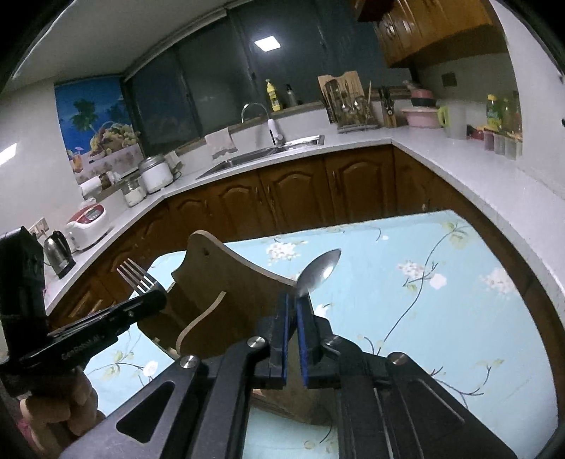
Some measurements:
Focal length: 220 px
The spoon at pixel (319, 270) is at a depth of 0.120 meters.
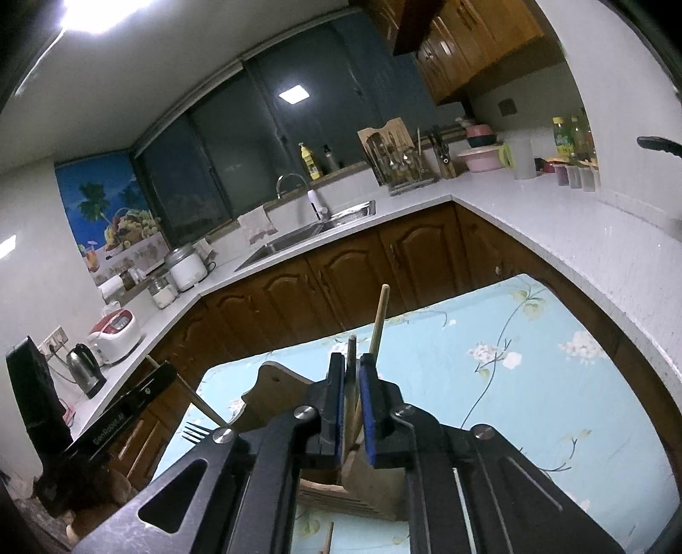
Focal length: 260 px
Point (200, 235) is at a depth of 1.960 meters.
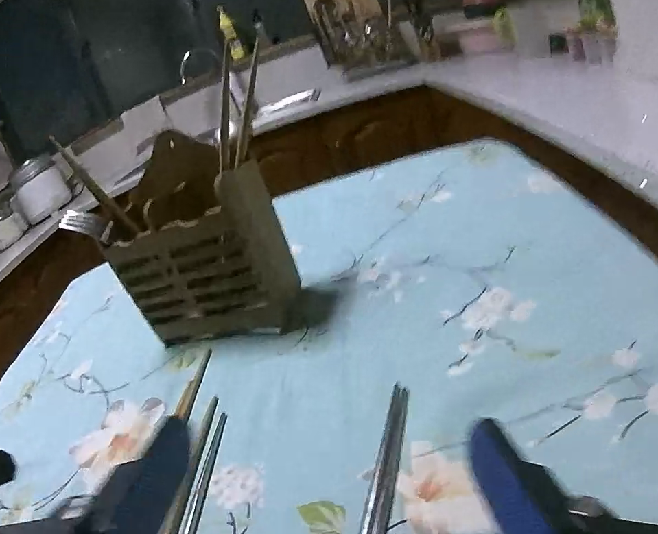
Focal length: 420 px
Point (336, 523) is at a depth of 0.183 meters.
